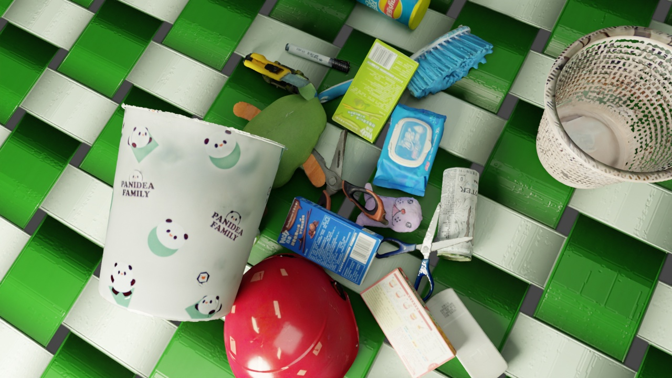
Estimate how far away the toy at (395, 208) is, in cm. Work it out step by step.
Edge pixels: (358, 215), (422, 219)
Physical size parallel to the image plane ≈ 10.7 cm
Size in the image = √((422 - 358)² + (219 - 215)²) = 64 px
Focal length ≈ 480 px
Depth = focal length × physical size / size in the image = 480 × 10.7 / 64 = 80.2 cm
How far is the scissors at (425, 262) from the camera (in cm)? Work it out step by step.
Edge pixels: (439, 203), (388, 256)
Physical size parallel to the image plane ≈ 11.7 cm
Size in the image = √((439 - 388)² + (256 - 203)²) = 74 px
Depth = focal length × physical size / size in the image = 480 × 11.7 / 74 = 75.9 cm
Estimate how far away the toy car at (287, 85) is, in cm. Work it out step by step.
Edge pixels: (262, 76), (298, 92)
Physical size parallel to the image plane ≈ 7.2 cm
Size in the image = √((298 - 262)² + (92 - 76)²) = 39 px
Depth = focal length × physical size / size in the image = 480 × 7.2 / 39 = 88.6 cm
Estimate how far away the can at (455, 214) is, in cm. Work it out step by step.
Edge pixels: (461, 167), (452, 260)
Physical size parallel to the image plane ≈ 15.3 cm
Size in the image = √((461 - 452)² + (260 - 167)²) = 93 px
Depth = focal length × physical size / size in the image = 480 × 15.3 / 93 = 79.0 cm
